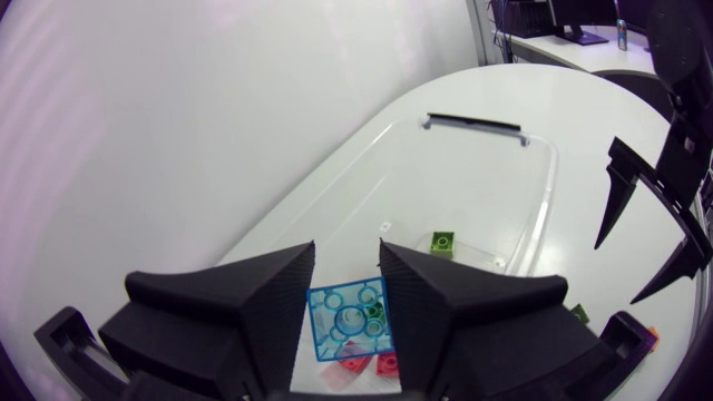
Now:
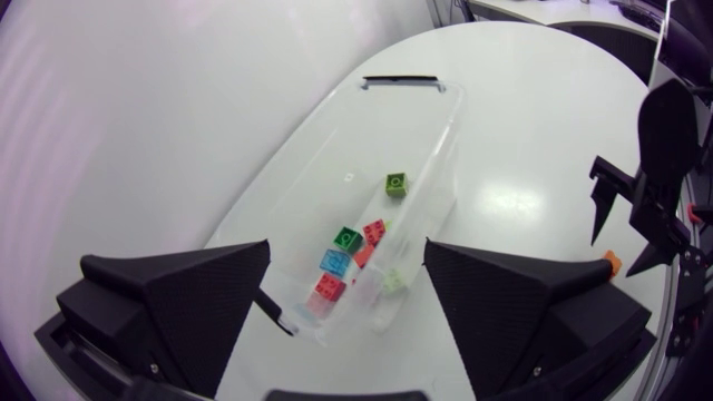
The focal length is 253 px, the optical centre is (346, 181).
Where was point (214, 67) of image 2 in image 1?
[243, 76]
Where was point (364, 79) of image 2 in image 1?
[428, 116]
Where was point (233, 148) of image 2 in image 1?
[253, 171]
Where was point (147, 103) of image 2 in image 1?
[162, 104]
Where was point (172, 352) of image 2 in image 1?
on the gripper
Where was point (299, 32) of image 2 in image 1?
[341, 52]
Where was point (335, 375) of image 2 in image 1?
out of view
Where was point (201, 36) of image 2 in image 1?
[233, 38]
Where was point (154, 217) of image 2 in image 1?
[154, 233]
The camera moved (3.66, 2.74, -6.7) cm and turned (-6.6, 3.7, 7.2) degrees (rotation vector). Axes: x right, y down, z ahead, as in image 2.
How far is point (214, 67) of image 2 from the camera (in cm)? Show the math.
In image 1: (243, 76)
Lens distortion: too large to triangulate
Estimated depth ≈ 48.1 cm
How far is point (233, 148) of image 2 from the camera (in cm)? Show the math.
In image 1: (253, 171)
Lens distortion: too large to triangulate
Estimated depth ≈ 57.1 cm
